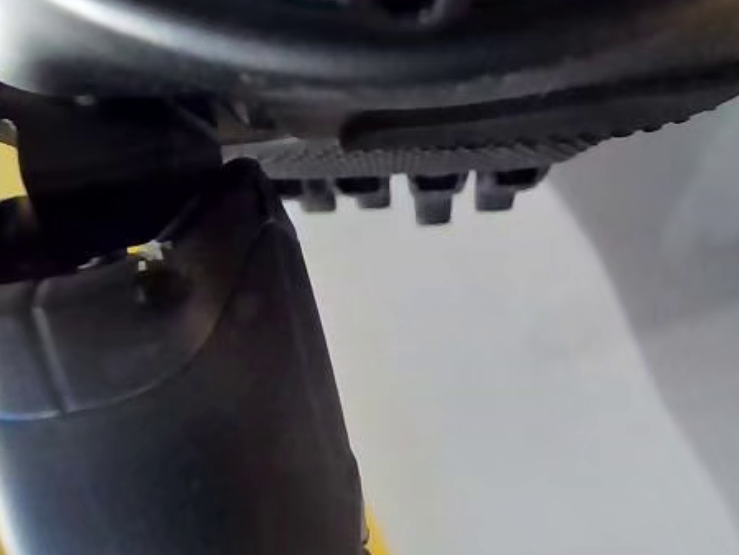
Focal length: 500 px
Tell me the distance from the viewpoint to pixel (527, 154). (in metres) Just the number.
0.084
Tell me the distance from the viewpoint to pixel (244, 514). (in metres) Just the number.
0.068
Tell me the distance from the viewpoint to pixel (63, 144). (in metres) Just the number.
0.062
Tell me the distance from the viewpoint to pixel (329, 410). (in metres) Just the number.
0.083
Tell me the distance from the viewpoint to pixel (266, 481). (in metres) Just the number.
0.071
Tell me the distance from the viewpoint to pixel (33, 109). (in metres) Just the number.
0.061
